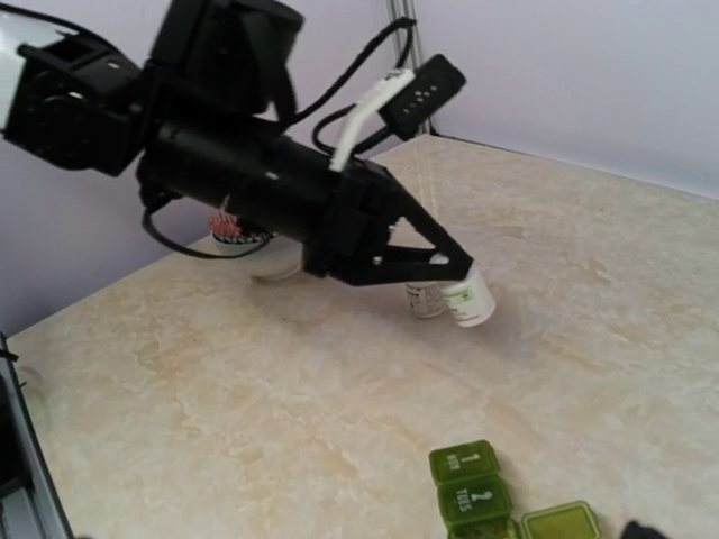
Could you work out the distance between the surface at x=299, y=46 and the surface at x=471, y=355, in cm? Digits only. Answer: 56.2
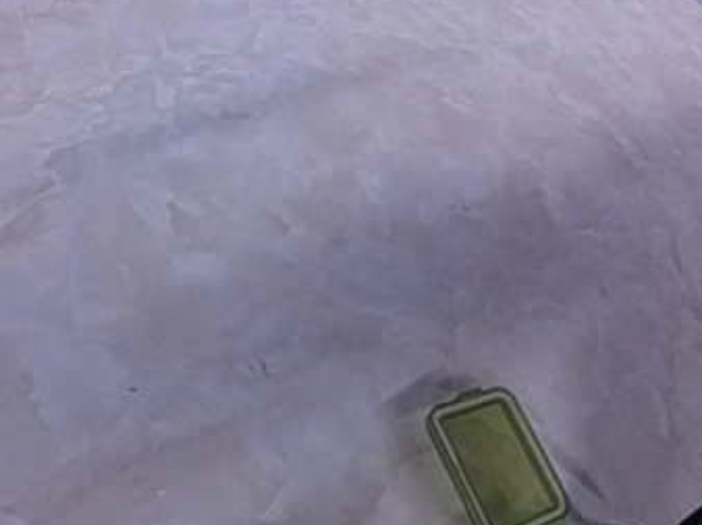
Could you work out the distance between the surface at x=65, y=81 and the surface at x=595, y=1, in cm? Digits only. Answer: 36.4
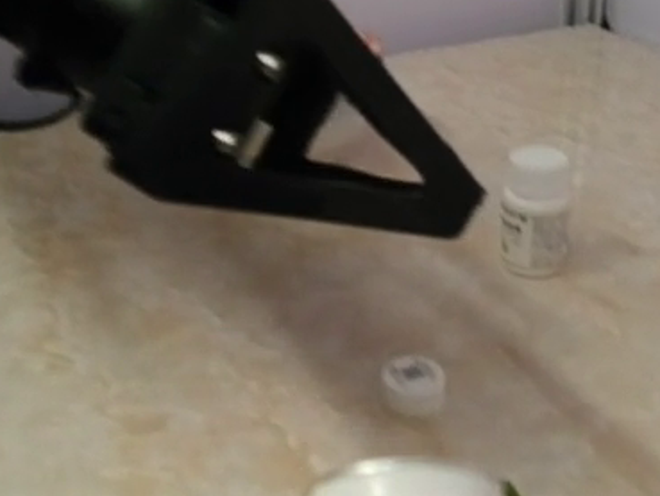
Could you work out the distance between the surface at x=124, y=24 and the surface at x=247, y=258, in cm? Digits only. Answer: 23.3
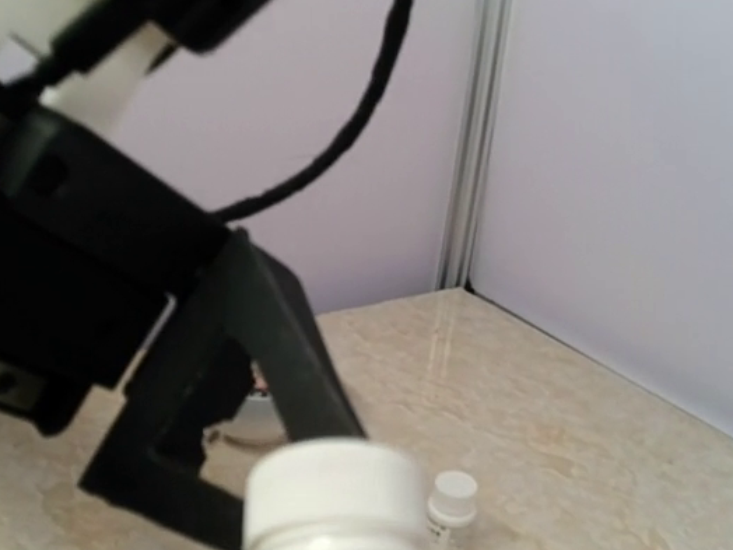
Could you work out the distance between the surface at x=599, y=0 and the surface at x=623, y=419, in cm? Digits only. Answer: 45.7
